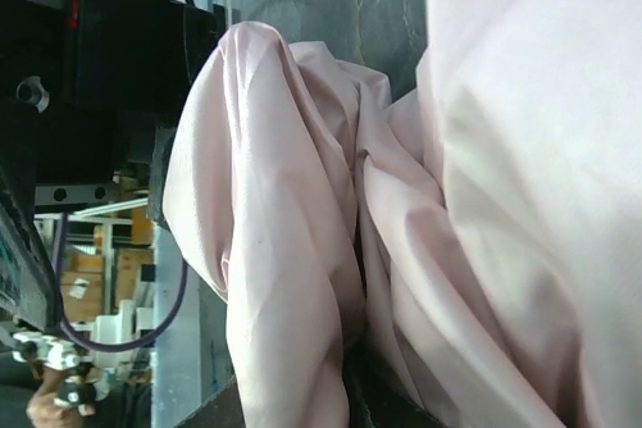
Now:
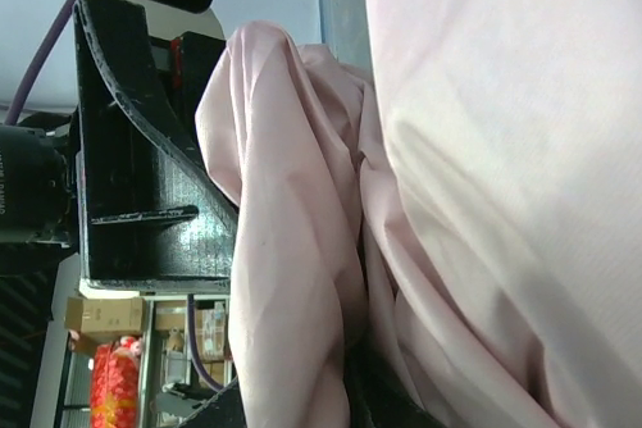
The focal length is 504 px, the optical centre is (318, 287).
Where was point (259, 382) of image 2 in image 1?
moved
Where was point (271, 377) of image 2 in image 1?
moved
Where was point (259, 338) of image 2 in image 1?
moved
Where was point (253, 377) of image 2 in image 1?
moved
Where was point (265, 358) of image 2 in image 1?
moved
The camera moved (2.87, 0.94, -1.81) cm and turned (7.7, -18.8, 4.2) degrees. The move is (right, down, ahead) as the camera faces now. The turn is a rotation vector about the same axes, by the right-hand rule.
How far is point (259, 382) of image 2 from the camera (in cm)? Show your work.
In image 1: it moved, so can't triangulate
Depth by eye ≈ 8.1 cm
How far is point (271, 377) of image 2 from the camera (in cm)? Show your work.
In image 1: it moved, so can't triangulate
Depth by eye ≈ 8.1 cm
